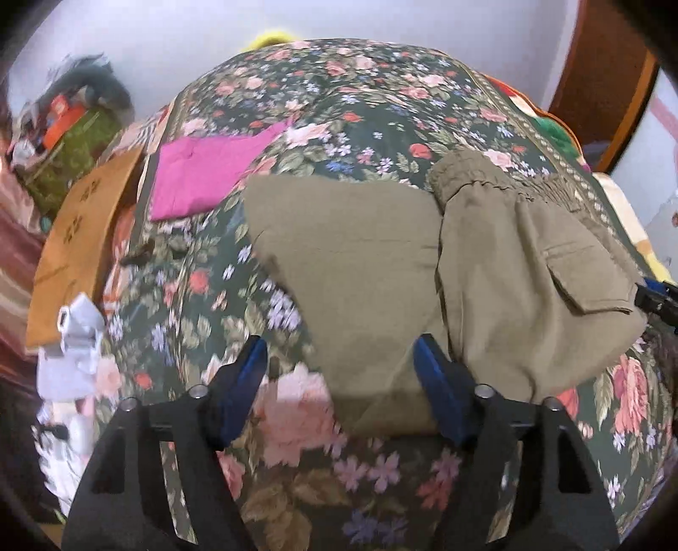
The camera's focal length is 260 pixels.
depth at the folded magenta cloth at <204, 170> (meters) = 0.334
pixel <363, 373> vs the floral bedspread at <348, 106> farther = floral bedspread at <348, 106>
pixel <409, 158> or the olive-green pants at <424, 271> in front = olive-green pants at <424, 271>
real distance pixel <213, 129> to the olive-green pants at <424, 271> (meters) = 0.465
